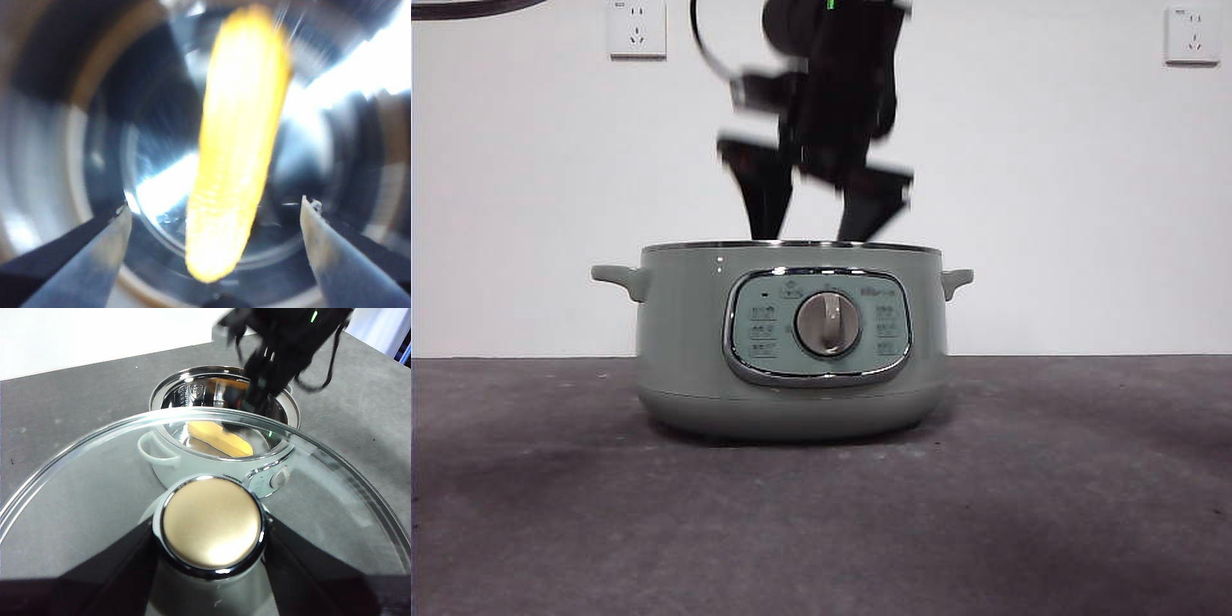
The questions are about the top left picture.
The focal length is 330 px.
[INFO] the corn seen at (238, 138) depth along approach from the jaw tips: 3.8 cm
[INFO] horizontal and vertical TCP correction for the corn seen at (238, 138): right by 0.9 cm; up by 1.6 cm
